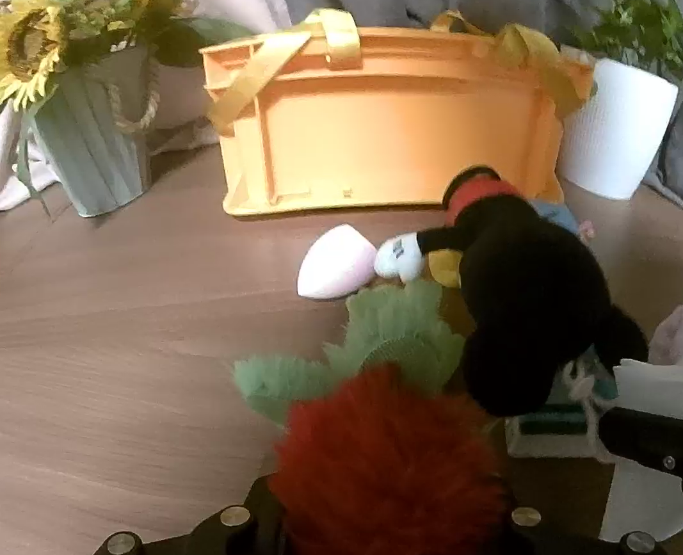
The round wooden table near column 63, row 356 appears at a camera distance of 20.7 cm.
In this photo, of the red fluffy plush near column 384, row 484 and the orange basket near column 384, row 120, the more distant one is the orange basket.
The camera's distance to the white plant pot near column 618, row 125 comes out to 30.1 cm.
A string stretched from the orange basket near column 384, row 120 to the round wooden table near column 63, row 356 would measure 27.2 cm.
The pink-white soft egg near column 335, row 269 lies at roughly 21.4 cm from the camera.
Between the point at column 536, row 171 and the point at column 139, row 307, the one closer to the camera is the point at column 139, row 307.
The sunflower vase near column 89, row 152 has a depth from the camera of 31.4 cm.
